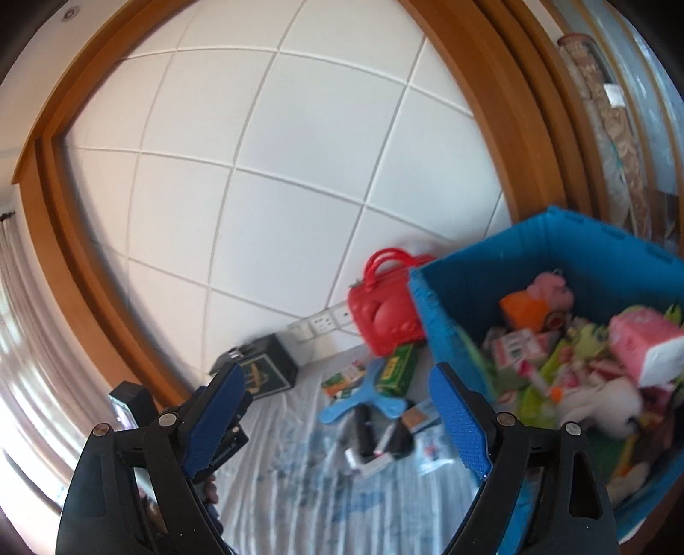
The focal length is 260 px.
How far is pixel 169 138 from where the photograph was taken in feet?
2.12

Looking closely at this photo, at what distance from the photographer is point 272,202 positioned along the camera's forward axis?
74.6 centimetres

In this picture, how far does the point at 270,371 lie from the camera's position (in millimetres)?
839

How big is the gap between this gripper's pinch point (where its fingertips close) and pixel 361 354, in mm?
767

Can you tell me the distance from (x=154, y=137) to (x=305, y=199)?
2.003ft

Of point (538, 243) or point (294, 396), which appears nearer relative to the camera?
point (538, 243)

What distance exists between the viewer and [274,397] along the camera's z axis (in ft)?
2.85

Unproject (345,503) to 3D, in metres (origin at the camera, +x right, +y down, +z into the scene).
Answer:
(0.017, 0.439, 0.413)

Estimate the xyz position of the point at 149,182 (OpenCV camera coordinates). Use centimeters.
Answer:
(-66.2, -38.3, 70.2)

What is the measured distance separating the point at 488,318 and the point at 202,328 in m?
0.95

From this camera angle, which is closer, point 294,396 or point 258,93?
point 258,93

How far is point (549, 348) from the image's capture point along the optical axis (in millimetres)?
355

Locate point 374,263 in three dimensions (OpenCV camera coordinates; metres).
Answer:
(0.107, -0.077, 0.742)

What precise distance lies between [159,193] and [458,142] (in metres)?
1.00

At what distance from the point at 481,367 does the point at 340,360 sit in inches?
24.80

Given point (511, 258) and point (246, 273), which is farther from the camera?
point (246, 273)

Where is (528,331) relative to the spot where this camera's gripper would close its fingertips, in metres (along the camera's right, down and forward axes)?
(0.348, 0.038, 0.255)

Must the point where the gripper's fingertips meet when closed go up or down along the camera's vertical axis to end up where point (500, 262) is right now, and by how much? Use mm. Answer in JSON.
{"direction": "up", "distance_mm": 100}

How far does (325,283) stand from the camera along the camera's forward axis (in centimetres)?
84.5

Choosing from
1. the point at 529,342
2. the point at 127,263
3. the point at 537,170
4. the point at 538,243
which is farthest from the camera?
the point at 127,263

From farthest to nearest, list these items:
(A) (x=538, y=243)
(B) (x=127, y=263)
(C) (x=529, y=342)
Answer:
(B) (x=127, y=263), (A) (x=538, y=243), (C) (x=529, y=342)

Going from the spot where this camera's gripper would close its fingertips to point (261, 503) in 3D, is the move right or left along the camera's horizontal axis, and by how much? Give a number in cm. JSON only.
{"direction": "left", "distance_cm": 18.5}

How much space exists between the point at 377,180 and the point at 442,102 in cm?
34.6

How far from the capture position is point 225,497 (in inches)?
20.23

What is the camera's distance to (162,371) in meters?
0.90

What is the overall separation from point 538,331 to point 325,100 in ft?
2.69

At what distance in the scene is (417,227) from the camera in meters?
0.77
